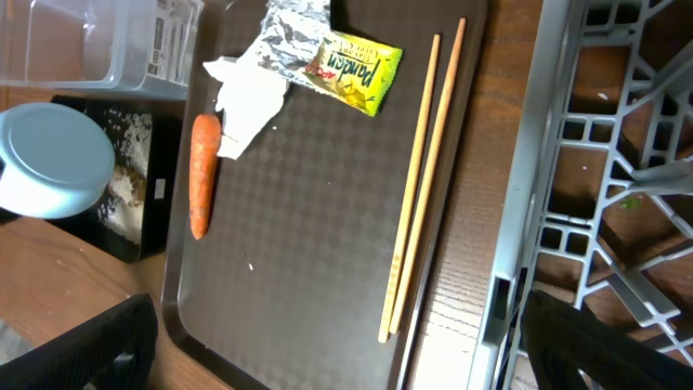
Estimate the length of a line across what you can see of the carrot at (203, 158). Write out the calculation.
Actual span ≈ 13.4 cm
Endpoints: (195, 237), (208, 114)
Span in the image = sqrt((208 - 195)^2 + (237 - 114)^2) = 124 px
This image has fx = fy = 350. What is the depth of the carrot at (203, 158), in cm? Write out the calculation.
Distance from the camera = focal length * actual span / span in the image = 350 * 13.4 / 124 = 37.8 cm
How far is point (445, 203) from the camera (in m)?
0.261
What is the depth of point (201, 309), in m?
0.395
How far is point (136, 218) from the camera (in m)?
0.449
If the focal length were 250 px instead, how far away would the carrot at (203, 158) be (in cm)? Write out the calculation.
Distance from the camera = focal length * actual span / span in the image = 250 * 13.4 / 124 = 27.0 cm
